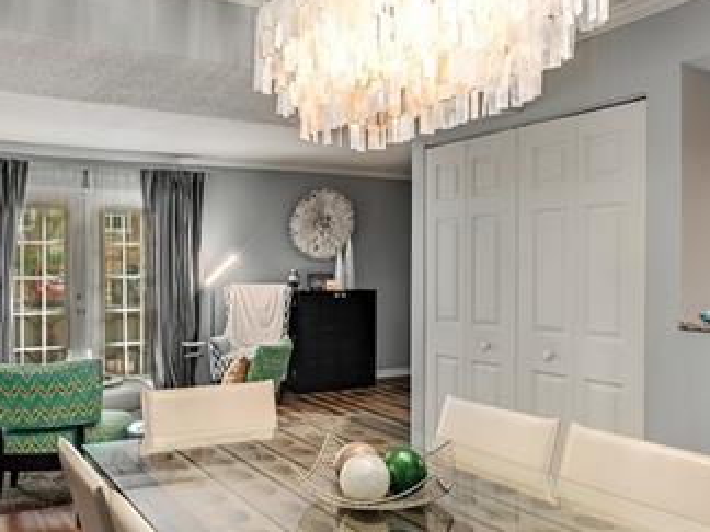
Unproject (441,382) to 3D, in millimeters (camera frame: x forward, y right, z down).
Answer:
(4169, 485, 661)

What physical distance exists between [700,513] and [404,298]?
711 centimetres

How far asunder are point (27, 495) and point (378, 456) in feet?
10.4

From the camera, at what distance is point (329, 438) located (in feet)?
7.97

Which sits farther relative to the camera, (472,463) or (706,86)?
(706,86)

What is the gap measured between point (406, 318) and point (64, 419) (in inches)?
213

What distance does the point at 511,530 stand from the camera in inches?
64.2

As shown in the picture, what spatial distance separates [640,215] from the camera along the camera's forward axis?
3.16 meters

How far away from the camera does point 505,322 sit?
3.76 meters

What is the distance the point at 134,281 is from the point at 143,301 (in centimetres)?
21

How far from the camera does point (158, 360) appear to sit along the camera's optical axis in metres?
7.20

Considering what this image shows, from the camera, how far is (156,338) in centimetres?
721

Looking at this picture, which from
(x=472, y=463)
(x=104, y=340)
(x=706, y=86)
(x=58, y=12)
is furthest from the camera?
(x=104, y=340)

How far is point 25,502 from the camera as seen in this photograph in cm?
409

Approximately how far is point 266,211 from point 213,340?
1521 mm

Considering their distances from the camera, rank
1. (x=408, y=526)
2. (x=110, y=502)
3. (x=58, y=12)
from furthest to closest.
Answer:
(x=58, y=12) > (x=408, y=526) > (x=110, y=502)

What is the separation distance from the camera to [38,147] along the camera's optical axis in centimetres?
668

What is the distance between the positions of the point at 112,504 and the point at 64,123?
4.98 m

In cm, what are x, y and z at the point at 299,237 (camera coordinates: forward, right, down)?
(799, -60, -29)

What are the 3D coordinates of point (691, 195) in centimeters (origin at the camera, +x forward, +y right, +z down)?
(306, 137, -28)

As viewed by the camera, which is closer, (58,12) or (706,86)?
(58,12)

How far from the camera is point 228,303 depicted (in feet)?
24.4

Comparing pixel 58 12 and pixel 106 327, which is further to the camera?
pixel 106 327
